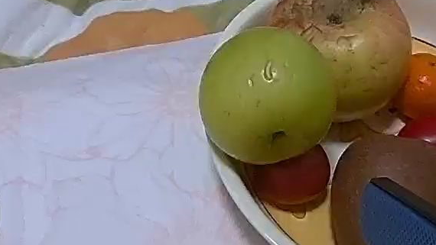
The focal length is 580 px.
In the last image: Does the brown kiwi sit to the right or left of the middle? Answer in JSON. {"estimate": "right"}
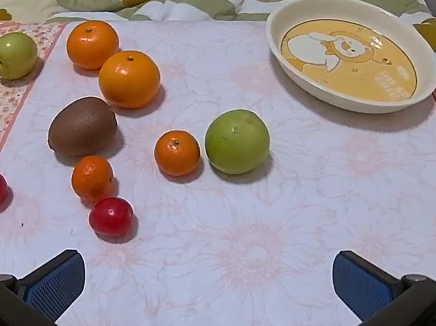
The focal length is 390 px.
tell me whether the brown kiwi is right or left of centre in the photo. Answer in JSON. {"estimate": "left"}
